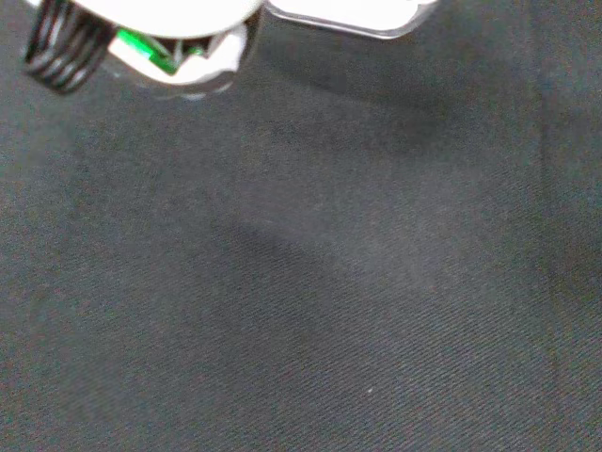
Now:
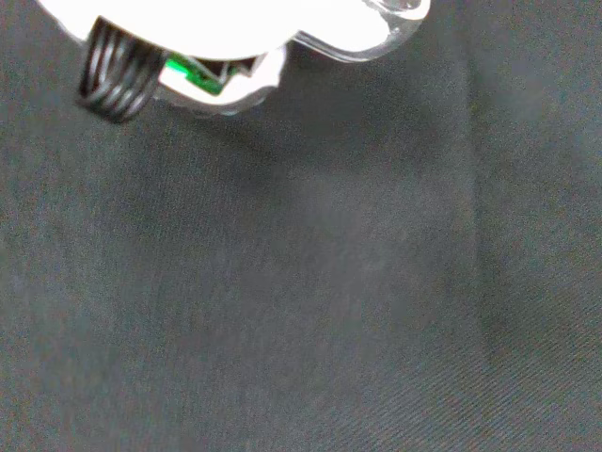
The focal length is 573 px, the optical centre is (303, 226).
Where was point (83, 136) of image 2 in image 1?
[212, 123]
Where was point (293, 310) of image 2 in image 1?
[375, 244]
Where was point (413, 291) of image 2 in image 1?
[478, 227]
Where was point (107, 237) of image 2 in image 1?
[233, 196]
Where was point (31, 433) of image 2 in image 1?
[192, 328]
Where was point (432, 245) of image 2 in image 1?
[496, 188]
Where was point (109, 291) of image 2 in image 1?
[237, 233]
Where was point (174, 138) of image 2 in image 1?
[277, 119]
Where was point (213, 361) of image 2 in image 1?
[313, 281]
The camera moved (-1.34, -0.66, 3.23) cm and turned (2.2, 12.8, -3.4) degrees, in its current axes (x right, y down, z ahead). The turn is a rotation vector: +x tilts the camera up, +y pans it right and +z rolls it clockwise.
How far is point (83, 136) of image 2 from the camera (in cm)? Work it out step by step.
In image 1: (212, 123)
Lens distortion: small
Without the rotation = (212, 123) rotated by (-2.2, -12.8, 3.4) degrees = (81, 131)
Shift in y = 131 - 136 = -5 px, too small to triangulate
Depth by eye ~ 11.7 cm
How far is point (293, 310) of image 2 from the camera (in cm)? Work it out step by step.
In image 1: (375, 244)
Lens distortion: small
Without the rotation = (375, 244) rotated by (-2.2, -12.8, 3.4) degrees = (245, 266)
Shift in x = 245 - 293 = -48 px
Pixels from centre = 245 - 303 = -58 px
Depth = (focal length * move right - pixels from centre * move ahead) / shift = (573 * (-1.34) - (-58) * 3.23) / (-48) = (-767.82 - (-187.34)) / (-48) = -580.48 / (-48) = 12.1 cm
